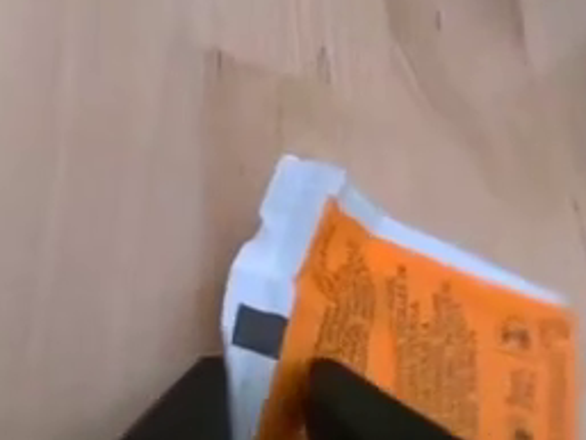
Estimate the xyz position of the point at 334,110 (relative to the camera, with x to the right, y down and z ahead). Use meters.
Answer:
(0.007, -0.019, 0.133)

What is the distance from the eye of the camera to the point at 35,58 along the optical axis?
103 mm

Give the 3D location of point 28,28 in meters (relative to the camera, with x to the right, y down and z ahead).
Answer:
(-0.038, -0.028, 0.104)

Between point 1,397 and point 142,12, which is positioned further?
point 142,12

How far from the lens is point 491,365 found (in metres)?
0.13

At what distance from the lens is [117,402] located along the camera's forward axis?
3.57 inches

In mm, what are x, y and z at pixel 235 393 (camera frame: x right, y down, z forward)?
(-8, 23, 96)

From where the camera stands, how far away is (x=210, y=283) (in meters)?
0.10

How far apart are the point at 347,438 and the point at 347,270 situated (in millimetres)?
37

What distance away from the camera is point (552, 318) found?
0.14 meters

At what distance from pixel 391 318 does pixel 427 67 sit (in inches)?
2.31

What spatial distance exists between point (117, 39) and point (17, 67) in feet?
0.06

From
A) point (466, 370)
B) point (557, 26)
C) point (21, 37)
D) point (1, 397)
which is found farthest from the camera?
point (557, 26)

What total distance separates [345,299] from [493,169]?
0.183ft

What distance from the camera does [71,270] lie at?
94 mm

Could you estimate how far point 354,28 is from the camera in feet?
0.47

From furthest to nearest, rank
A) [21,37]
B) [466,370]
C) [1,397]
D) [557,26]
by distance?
[557,26]
[466,370]
[21,37]
[1,397]

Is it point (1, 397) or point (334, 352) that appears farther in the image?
point (334, 352)

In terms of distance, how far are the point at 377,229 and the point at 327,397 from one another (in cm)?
3.9

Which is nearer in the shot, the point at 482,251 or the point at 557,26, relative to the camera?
the point at 482,251

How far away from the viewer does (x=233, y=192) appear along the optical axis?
114mm

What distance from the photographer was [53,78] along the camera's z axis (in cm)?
10.3

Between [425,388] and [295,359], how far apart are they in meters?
0.03
